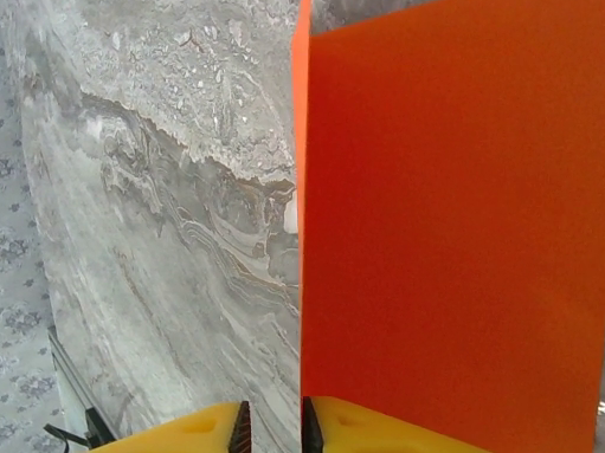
How much more must the gripper move forward for its fingers to be level with the orange sheet @ (x=465, y=117)?
about 3.8cm
Is the orange sheet @ (x=465, y=117) within 5cm of the gripper's line of approach? Answer yes or no.
no
